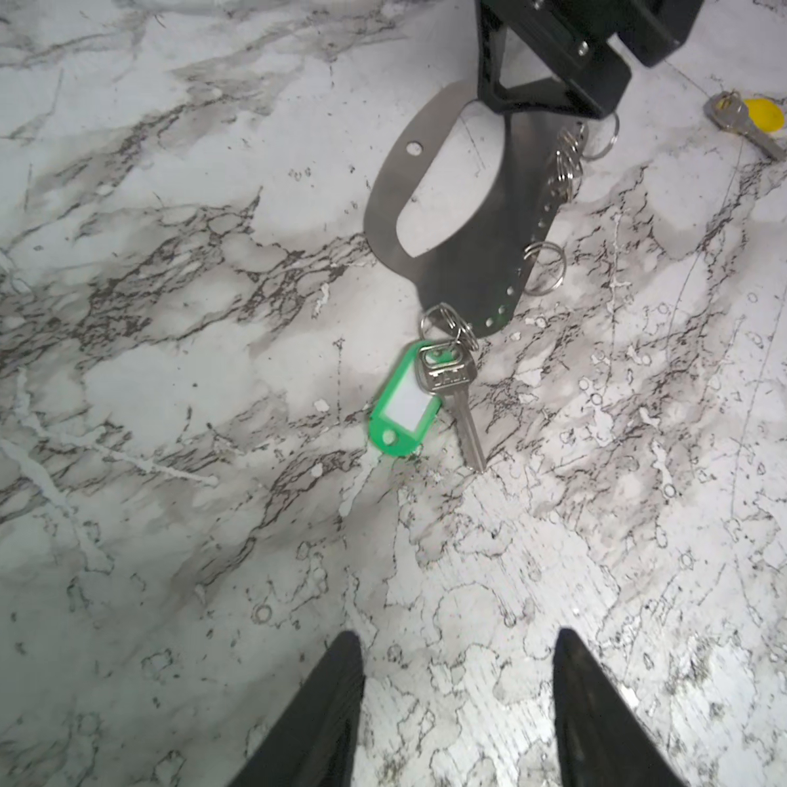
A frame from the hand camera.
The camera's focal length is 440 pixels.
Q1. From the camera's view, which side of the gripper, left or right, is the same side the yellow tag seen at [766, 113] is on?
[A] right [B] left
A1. A

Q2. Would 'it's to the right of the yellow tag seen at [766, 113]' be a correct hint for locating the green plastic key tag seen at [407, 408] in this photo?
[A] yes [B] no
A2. B

